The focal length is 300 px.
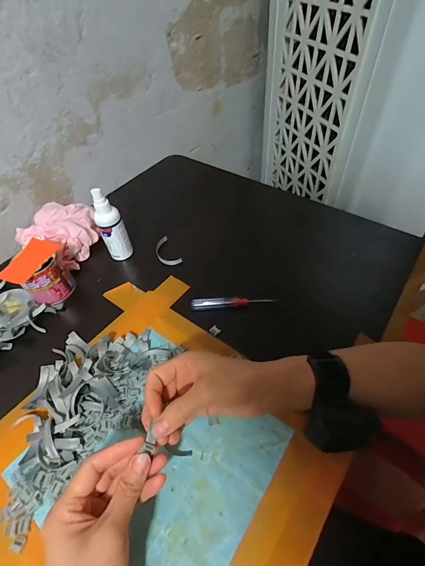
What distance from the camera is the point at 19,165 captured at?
49.3 centimetres

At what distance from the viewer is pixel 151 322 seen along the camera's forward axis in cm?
43.3

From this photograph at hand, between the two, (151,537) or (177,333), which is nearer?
(151,537)

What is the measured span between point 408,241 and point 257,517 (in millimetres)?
474

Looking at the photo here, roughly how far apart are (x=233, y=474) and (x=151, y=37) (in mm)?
737

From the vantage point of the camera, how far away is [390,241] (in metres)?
0.526

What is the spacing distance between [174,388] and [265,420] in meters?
0.115

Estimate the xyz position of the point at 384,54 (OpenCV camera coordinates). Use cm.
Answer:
(27.3, -36.2, 46.2)

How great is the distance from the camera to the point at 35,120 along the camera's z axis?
0.483 metres

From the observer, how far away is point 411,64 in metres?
0.510

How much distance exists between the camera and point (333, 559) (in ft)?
1.405

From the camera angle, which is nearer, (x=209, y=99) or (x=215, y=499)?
(x=215, y=499)

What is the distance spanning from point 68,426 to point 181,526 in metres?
0.159

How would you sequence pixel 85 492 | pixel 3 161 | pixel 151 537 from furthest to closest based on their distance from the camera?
pixel 3 161 → pixel 151 537 → pixel 85 492

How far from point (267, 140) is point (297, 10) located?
32.9 cm

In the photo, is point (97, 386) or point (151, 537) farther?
point (97, 386)

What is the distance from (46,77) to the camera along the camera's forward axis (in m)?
0.465

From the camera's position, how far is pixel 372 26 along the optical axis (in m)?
0.466

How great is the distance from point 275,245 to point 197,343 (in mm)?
360

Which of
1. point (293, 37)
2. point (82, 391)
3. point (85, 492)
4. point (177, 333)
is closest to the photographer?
point (85, 492)

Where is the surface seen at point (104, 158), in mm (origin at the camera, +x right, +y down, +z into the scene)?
(-222, -254, 606)

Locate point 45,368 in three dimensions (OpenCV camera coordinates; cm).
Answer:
(-21.7, 11.1, 39.2)

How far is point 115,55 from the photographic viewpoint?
1.726 ft
